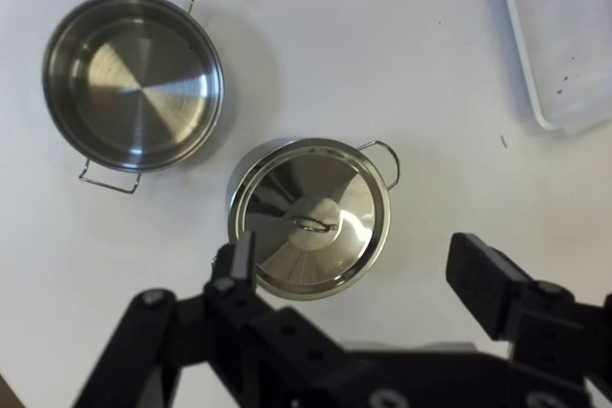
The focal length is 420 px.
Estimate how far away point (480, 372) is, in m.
0.09
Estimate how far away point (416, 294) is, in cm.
35.2
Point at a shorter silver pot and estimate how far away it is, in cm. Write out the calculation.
Pixel: (308, 197)
Edges: (308, 300), (315, 138)
Size in pixels = sqrt((315 - 308)^2 + (300 - 138)^2) = 162 px
True size ≈ 9.5 cm
Distance = focal length * true size / size in pixels = 420 * 9.5 / 162 = 24.6 cm
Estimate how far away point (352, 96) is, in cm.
30.2
